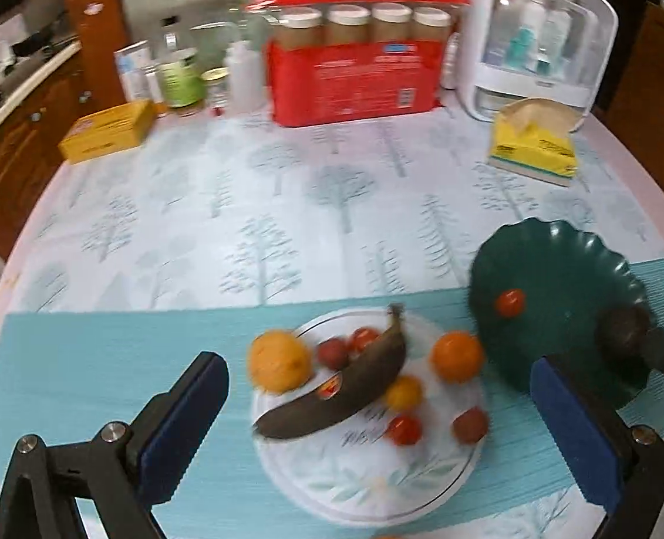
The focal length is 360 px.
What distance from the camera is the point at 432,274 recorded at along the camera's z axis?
37.0 centimetres

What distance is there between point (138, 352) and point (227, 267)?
0.443 feet

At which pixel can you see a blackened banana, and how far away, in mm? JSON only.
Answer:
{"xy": [343, 393], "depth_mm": 266}

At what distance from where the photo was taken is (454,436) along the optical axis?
270 mm

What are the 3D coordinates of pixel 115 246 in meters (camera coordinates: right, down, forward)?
(-0.285, -0.026, 0.410)

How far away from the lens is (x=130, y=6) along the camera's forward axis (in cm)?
48.5

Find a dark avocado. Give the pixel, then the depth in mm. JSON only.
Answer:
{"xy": [622, 329], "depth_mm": 260}

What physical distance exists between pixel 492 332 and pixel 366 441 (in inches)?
5.90

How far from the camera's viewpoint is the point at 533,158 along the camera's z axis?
0.436 m

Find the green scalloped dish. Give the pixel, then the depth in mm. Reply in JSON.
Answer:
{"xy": [560, 279], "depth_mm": 347}

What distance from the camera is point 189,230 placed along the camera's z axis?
1.378 feet

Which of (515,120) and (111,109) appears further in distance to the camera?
(111,109)

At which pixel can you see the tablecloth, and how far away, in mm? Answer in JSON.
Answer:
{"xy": [260, 220], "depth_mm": 425}

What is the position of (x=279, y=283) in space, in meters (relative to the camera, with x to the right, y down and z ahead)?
(-0.054, 0.015, 0.371)

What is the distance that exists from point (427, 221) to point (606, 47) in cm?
46.1

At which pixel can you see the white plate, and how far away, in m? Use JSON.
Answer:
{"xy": [366, 484], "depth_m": 0.252}

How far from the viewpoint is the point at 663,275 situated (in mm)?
344

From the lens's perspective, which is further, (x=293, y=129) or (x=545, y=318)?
(x=293, y=129)

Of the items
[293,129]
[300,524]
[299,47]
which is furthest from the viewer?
[293,129]

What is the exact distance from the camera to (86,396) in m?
0.294

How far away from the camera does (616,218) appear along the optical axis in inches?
16.11

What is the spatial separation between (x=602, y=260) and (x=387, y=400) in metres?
0.311
